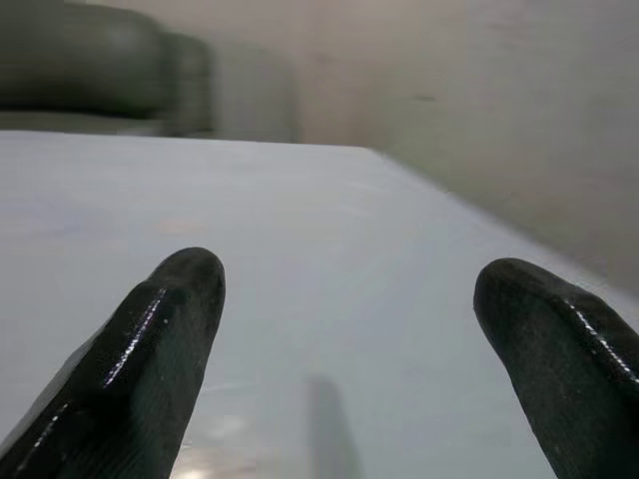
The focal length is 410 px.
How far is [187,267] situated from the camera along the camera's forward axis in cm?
8.8

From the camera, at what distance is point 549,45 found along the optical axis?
777 millimetres

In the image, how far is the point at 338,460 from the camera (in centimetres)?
17.8

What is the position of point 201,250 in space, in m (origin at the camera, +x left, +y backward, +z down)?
(0.030, -0.100, 0.002)

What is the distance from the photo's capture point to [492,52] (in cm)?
79.9

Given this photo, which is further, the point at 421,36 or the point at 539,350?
the point at 421,36

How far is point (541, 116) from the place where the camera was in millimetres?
792

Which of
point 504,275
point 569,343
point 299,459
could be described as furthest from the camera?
point 299,459

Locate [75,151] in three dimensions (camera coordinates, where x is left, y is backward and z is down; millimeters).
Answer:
(514, -828, -189)

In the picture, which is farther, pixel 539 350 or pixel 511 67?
pixel 511 67

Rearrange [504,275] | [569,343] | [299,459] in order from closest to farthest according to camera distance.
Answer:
[569,343] < [504,275] < [299,459]

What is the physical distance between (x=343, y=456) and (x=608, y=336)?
0.477ft

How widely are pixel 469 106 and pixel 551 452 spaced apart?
859mm

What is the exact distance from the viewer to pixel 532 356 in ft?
0.259

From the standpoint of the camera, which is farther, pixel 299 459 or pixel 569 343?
pixel 299 459

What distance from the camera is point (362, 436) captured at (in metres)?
0.191

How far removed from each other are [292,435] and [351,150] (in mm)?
687

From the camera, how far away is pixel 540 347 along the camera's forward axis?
0.251 feet

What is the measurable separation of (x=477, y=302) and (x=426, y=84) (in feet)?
2.980

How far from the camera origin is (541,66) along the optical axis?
2.570 feet

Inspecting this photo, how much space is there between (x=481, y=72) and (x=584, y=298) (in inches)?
33.96

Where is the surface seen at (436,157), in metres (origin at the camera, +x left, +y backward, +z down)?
(-0.253, -0.895, -0.188)

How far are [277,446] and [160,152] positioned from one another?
2.550 feet
